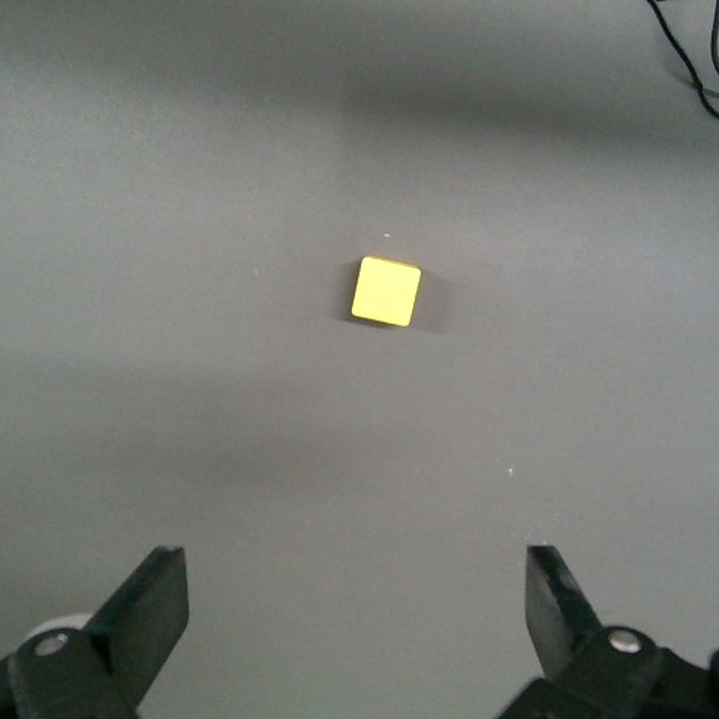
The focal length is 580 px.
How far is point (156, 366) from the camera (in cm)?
55.5
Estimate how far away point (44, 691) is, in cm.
9.3
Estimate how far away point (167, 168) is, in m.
0.519
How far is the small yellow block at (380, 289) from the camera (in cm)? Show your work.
Actual span ≈ 5.0 cm
Opposite edges: (356, 284), (415, 297)
Apparent span = √((415 − 356)² + (297 − 284)²) = 60 px
Distance from the camera = focal length × actual span ÷ apparent span = 580 × 5.0 ÷ 60 = 48.3 cm
